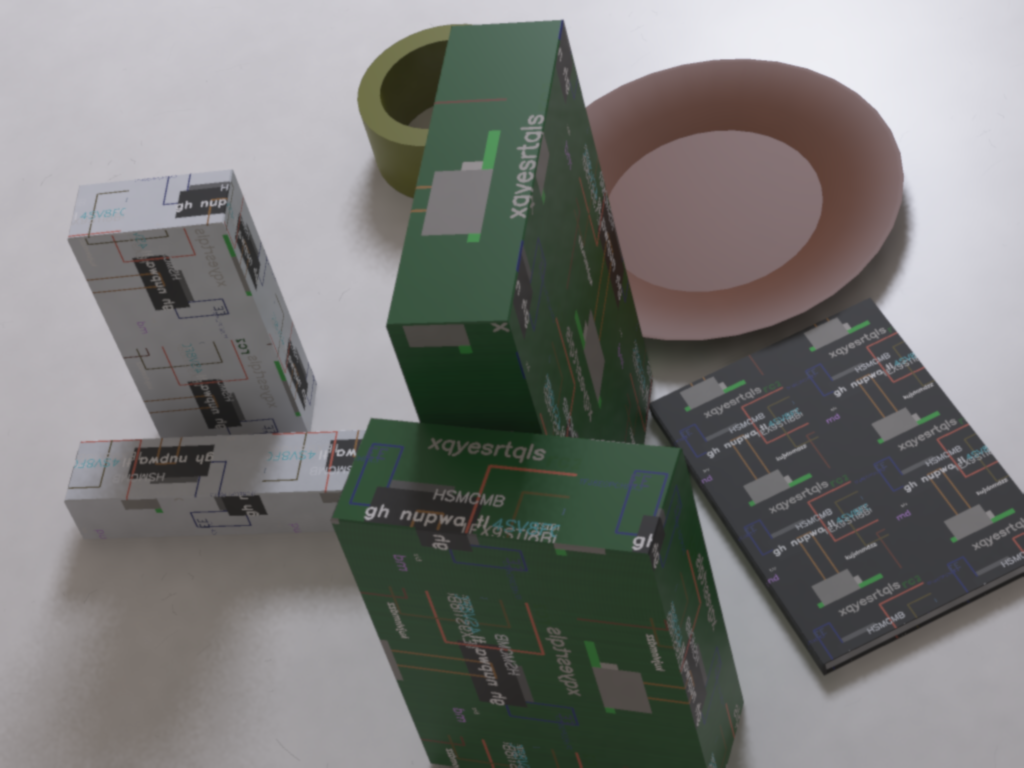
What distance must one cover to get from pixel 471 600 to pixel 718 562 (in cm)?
21.6

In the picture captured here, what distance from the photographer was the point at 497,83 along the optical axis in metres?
1.270

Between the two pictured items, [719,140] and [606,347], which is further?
[719,140]

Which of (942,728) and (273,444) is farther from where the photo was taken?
(273,444)

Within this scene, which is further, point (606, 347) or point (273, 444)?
point (273, 444)

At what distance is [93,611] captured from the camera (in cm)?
146.2

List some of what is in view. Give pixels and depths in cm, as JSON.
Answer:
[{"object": "plate", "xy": [742, 192], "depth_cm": 156.2}]

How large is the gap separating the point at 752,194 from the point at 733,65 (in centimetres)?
9.7

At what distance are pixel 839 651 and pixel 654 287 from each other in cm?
27.8

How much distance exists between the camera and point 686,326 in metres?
1.489

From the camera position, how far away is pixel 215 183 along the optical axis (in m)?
1.402

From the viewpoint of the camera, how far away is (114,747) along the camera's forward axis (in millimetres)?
1401

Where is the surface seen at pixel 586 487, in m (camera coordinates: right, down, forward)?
(0.033, 0.045, 1.186)

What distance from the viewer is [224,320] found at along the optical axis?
4.722 feet

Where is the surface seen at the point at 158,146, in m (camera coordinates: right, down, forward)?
(-0.221, -0.148, 1.695)

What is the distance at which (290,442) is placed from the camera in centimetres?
146.5

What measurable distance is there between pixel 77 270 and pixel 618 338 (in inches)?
15.73

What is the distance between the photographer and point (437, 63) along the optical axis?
1646mm
